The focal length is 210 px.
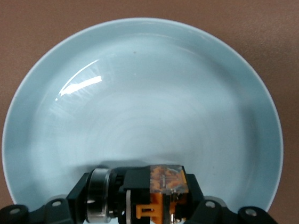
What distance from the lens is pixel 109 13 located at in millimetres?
137

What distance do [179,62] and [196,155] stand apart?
0.220 ft

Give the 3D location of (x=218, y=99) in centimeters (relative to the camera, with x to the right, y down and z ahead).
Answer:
(4.7, -0.8, 14.0)

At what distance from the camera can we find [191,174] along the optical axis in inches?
6.08

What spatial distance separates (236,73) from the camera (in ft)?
0.431

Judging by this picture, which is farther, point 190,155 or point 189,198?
point 190,155

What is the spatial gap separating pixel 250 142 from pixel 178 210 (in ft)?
0.227

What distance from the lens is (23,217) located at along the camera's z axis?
10.3cm

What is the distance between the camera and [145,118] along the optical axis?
14.5cm

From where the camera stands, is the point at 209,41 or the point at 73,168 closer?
the point at 209,41

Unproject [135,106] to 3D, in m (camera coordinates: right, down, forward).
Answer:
(-0.010, -0.004, 0.143)

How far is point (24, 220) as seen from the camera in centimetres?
10.3

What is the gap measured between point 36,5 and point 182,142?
135mm

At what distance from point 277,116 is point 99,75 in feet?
0.393

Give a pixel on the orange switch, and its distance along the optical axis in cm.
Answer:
[153, 198], 12.3 cm

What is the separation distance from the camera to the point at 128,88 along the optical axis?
0.457 feet

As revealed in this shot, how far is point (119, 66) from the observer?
13.5 centimetres

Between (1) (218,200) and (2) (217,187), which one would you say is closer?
(1) (218,200)

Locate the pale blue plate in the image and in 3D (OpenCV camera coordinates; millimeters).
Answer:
[140, 88], at (-6, -16, 140)
